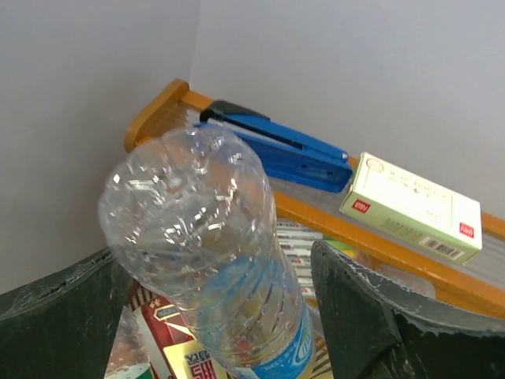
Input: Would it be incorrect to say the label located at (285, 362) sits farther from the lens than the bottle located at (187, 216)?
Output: no
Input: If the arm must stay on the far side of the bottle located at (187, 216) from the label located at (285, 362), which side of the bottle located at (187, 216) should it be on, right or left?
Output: left
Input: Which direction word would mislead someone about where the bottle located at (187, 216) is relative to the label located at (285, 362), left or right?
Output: right
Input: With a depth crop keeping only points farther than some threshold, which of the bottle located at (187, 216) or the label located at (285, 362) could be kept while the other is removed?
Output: the label
